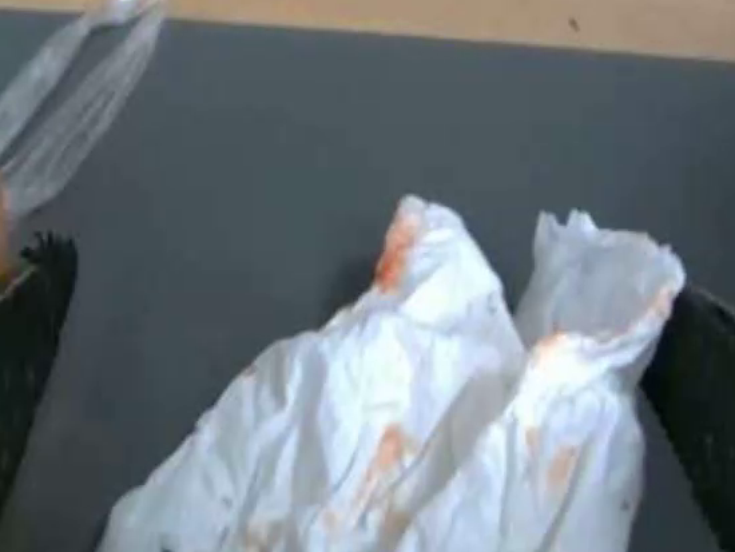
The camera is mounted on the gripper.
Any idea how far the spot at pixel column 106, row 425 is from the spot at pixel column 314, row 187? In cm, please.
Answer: 6.6 cm.
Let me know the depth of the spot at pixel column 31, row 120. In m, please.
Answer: 0.154 m.
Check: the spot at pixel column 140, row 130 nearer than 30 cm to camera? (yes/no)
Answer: Yes.
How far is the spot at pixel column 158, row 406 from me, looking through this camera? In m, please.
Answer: 0.122 m.
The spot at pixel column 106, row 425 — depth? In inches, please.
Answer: 4.6 in.
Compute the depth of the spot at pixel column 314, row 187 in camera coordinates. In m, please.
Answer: 0.160 m.
